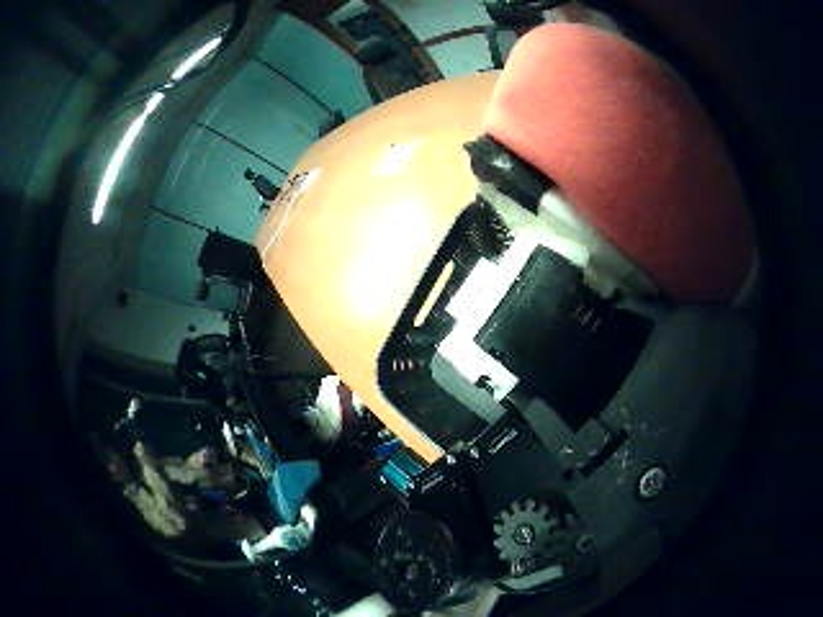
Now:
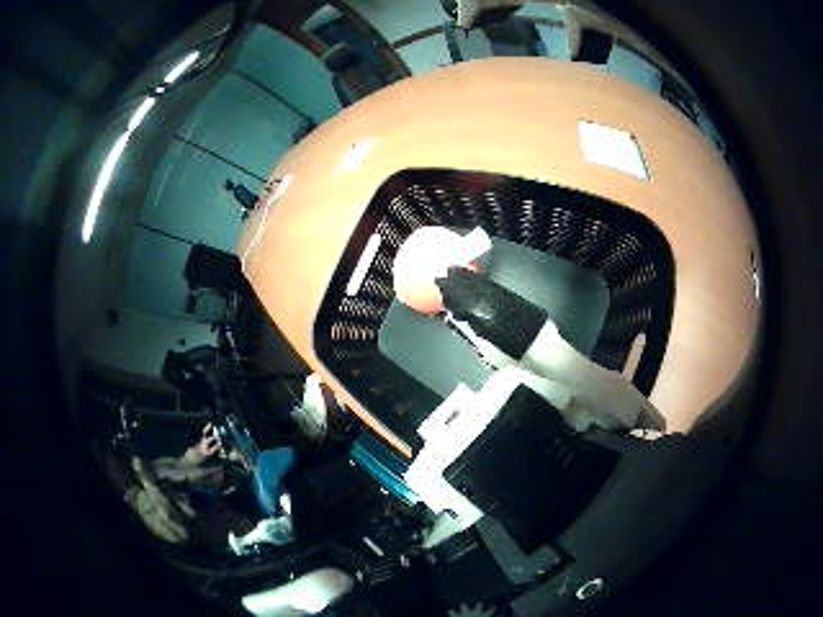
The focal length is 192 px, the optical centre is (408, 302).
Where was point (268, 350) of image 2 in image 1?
[283, 347]
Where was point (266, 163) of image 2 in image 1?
[288, 155]
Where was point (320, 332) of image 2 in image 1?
[381, 364]
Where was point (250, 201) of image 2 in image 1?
[270, 193]
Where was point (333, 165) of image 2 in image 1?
[368, 165]
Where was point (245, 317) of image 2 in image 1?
[259, 309]
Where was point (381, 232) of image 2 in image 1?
[453, 258]
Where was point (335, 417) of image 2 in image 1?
[350, 420]
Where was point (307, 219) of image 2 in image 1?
[339, 221]
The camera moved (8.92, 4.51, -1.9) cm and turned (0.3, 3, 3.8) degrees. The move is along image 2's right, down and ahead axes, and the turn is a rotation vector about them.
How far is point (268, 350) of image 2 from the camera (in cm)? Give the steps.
In image 1: (283, 347)
Lens distortion: too large to triangulate
Estimated depth ≈ 242.6 cm
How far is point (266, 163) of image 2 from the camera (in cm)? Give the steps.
In image 1: (288, 155)
Lens distortion: too large to triangulate
Estimated depth ≈ 345.6 cm
